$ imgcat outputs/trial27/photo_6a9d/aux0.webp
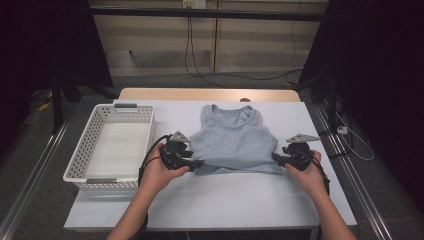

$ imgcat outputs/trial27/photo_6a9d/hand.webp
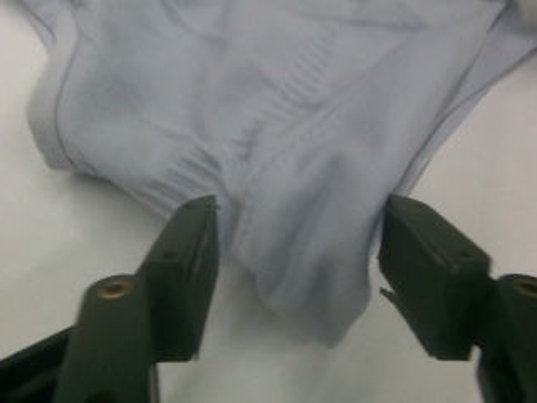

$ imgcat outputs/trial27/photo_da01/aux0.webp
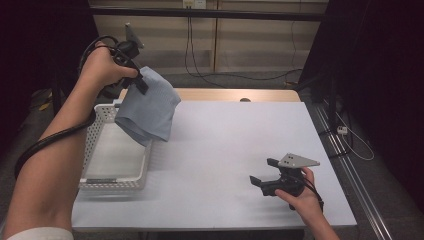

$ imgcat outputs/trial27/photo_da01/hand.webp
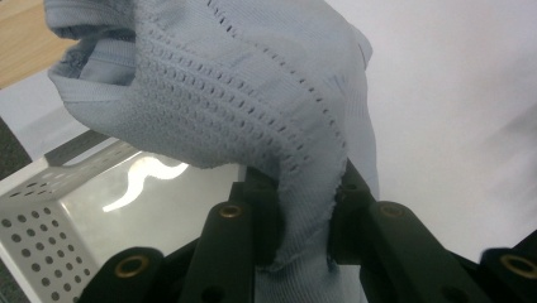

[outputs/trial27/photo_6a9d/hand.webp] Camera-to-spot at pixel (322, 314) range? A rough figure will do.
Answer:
Maybe 11cm.
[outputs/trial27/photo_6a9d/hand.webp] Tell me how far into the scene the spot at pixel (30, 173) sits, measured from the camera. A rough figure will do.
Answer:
The camera is 15cm from the spot at pixel (30, 173).
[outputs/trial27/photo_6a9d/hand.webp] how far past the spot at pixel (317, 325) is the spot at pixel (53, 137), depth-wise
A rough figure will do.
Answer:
The gap is 2cm.
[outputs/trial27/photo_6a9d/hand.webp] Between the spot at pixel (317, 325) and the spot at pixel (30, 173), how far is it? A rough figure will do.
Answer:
Roughly 13cm.
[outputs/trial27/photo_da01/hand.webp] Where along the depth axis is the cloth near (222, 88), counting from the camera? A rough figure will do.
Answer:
Around 8cm.
